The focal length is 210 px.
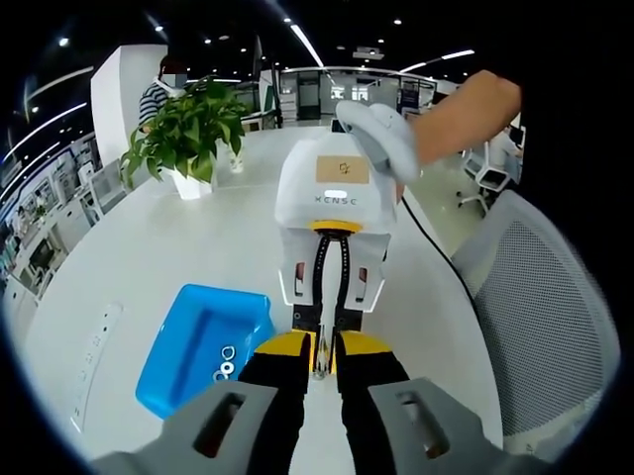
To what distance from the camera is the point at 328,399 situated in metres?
0.17

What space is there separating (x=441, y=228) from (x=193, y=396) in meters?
2.02

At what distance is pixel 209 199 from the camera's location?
0.52 m

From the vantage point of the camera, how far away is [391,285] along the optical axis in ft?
0.93

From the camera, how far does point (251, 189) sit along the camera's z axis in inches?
21.79

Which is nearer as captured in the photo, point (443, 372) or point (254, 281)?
point (443, 372)

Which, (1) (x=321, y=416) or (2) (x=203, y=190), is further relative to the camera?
(2) (x=203, y=190)

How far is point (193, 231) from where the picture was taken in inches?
15.89

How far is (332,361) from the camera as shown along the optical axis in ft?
0.51

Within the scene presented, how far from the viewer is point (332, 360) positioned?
15.4cm

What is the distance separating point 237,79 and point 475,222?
18.835 feet

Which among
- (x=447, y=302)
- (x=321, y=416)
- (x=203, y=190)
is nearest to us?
(x=321, y=416)

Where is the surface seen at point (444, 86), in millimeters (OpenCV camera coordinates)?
(3490, -4271, 3936)

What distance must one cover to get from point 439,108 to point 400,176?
0.15 meters

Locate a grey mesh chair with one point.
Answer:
[545,317]

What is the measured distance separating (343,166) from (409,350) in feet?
0.71

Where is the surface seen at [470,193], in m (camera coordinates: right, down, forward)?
(2.065, -0.614, 2.301)

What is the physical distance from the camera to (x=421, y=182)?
2513mm
